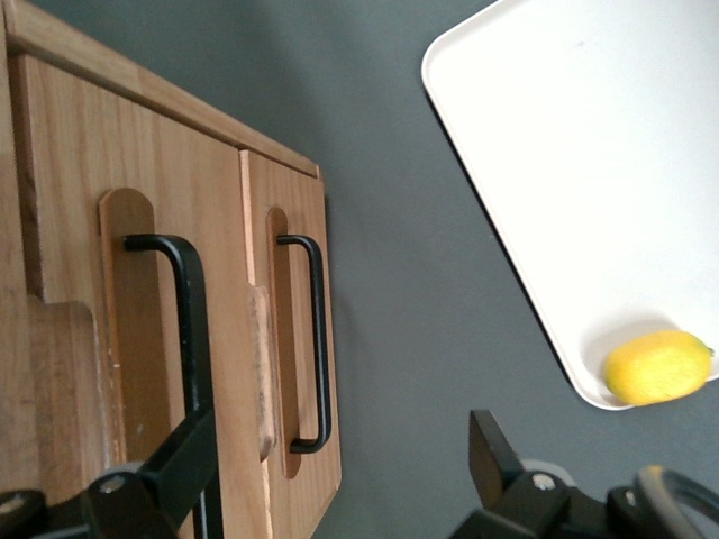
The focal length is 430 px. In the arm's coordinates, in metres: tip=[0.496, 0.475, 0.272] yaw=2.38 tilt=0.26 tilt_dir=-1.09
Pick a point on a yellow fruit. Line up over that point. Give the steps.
Yellow fruit: at (663, 365)
Going straight down, the gripper lands at: (429, 309)
Gap right in the picture: about 0.193 m
Gap up in the picture: about -0.036 m
Picture right, in the arm's axes = (cos(yaw), sin(yaw)) = (cos(2.38), sin(2.38)) = (-0.724, 0.690)
Picture up, in the arm's axes = (-sin(yaw), cos(yaw)) = (-0.690, -0.724)
Move = gap right * picture right + gap up * picture up = 0.193 * (-0.724, 0.690) + (-0.036) * (-0.690, -0.724) = (-0.115, 0.159) m
New position = tip + move = (0.496, 0.475) + (-0.115, 0.159) = (0.381, 0.634) m
Length of the move = sqrt((-0.115)^2 + 0.159^2) = 0.196 m
Lined up to begin with (within 0.02 m)? 0.196 >= 0.02, so no
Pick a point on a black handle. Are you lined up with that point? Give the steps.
Black handle: at (300, 446)
Going straight down, the gripper lands at: (429, 309)
Gap right in the picture: about -0.086 m
Gap up in the picture: about -0.091 m
Picture right, in the arm's axes = (cos(yaw), sin(yaw)) = (cos(2.38), sin(2.38)) = (-0.724, 0.690)
Picture up, in the arm's axes = (-sin(yaw), cos(yaw)) = (-0.690, -0.724)
Move = gap right * picture right + gap up * picture up = -0.086 * (-0.724, 0.690) + (-0.091) * (-0.690, -0.724) = (0.125, 0.007) m
New position = tip + move = (0.496, 0.475) + (0.125, 0.007) = (0.621, 0.482) m
Length of the move = sqrt(0.125^2 + 0.007^2) = 0.125 m
Lined up (within 0.02 m)? 0.125 >= 0.02, so no
